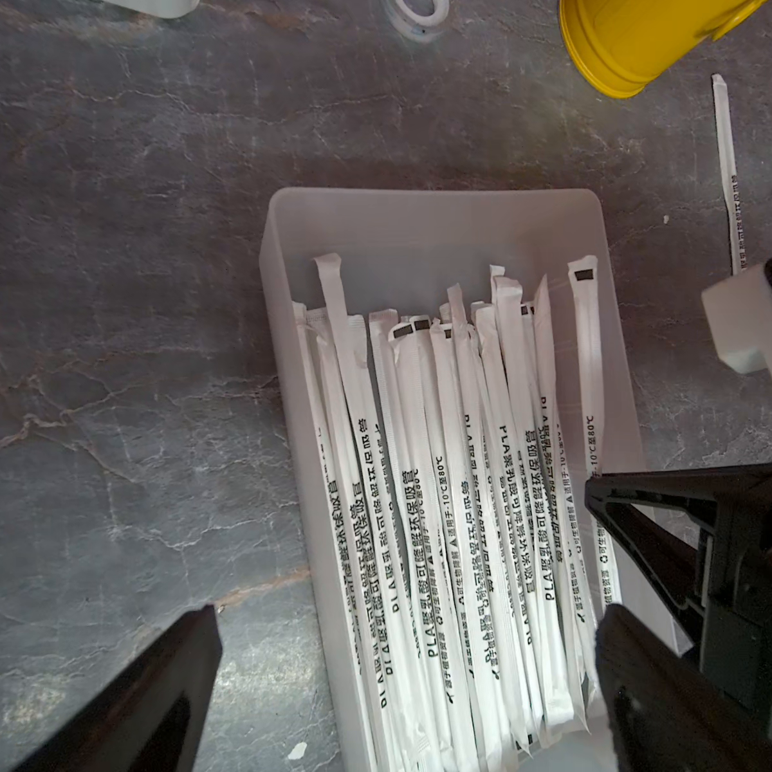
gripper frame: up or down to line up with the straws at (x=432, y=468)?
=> down
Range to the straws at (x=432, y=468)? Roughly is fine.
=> roughly 0.23m
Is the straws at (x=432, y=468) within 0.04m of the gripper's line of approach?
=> no
